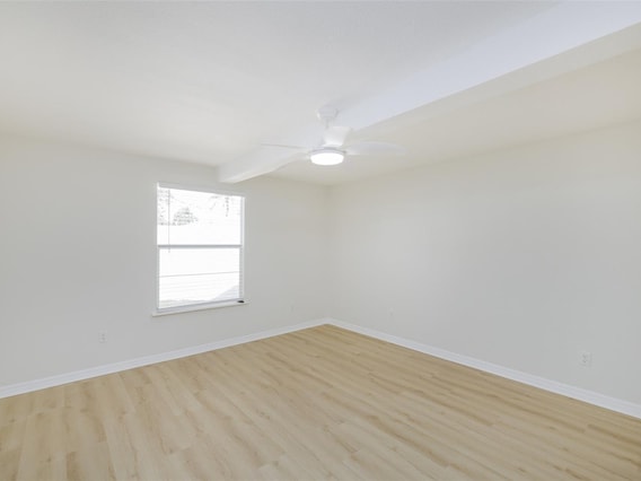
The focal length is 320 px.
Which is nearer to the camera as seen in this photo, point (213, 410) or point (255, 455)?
point (255, 455)

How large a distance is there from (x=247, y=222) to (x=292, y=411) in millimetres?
2908

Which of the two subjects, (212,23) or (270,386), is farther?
(270,386)

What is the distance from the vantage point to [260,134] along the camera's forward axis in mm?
3226

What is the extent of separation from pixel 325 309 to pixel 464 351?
261 centimetres

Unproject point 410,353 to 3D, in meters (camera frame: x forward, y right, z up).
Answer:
(4.36, 1.24, -1.56)

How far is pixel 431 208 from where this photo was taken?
4.39 meters

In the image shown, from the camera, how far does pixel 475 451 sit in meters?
2.31

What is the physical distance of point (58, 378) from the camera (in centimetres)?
344

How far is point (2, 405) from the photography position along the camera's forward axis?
300 centimetres

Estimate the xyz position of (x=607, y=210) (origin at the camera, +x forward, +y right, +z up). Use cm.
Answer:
(295, 269, 28)

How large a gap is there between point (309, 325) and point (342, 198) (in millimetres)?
2375

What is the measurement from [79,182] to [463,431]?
4.56 m

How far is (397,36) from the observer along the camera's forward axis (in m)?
1.72

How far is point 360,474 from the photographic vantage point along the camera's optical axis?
6.83 feet

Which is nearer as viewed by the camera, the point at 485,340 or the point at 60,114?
the point at 60,114

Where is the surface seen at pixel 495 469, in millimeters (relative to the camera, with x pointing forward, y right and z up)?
(2119, 1179, -1533)

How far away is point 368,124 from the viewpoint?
2385 mm

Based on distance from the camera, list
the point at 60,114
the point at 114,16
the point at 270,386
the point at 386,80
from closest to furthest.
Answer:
the point at 114,16
the point at 386,80
the point at 60,114
the point at 270,386

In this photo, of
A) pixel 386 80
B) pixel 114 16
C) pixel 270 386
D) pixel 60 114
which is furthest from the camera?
pixel 270 386

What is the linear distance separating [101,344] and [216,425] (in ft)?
6.57

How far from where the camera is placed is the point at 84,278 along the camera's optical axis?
3611 millimetres

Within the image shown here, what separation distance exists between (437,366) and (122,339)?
3.84 m
